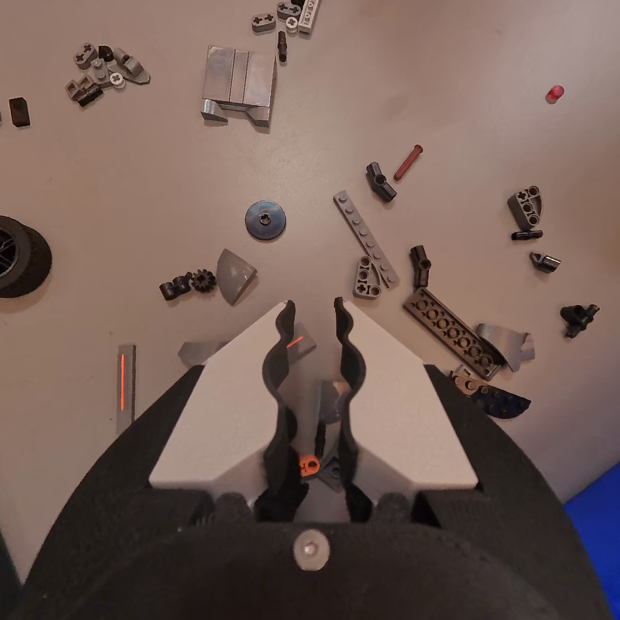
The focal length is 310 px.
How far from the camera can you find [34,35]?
8.26 inches

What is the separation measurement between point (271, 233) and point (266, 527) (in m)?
0.161

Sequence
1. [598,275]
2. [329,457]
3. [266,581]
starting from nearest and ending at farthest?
1. [266,581]
2. [329,457]
3. [598,275]

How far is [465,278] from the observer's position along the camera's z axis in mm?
188

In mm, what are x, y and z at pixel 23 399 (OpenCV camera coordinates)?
(-157, 50, 171)

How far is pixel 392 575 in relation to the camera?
0.143 feet

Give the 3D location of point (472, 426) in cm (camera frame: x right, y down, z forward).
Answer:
(3.9, 2.8, 7.2)

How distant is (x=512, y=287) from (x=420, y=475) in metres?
0.167

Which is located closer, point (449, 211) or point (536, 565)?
point (536, 565)

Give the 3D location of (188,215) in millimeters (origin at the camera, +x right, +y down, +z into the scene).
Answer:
(-72, -55, 192)

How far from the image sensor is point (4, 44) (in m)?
0.208

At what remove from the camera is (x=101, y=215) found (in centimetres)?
19.1

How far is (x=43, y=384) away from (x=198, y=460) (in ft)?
0.537

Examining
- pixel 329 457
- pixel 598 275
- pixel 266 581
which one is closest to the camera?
pixel 266 581

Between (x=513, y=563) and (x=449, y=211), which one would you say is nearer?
(x=513, y=563)

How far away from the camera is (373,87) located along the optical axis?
0.209 metres

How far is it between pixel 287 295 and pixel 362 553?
14.7cm

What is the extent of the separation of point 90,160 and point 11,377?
13.2 centimetres

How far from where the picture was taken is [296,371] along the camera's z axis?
17.7 cm

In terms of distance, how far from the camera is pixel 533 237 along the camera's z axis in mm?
189

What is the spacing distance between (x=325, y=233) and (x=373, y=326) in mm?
96

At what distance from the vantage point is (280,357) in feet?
0.333
